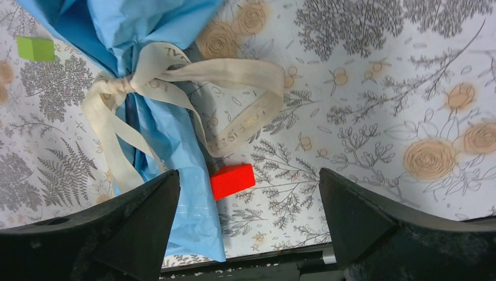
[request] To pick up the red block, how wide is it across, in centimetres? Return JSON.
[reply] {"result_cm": 3.0}
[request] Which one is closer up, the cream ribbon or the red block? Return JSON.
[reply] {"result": "cream ribbon"}
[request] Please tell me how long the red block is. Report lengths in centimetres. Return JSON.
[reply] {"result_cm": 4.8}
